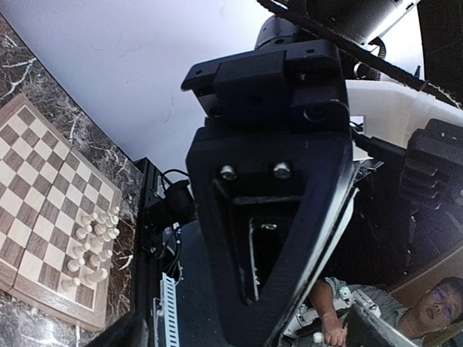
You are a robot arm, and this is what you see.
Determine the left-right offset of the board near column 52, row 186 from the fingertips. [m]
left 0.288
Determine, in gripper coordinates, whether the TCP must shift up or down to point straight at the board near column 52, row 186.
down
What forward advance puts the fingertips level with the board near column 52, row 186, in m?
0.237
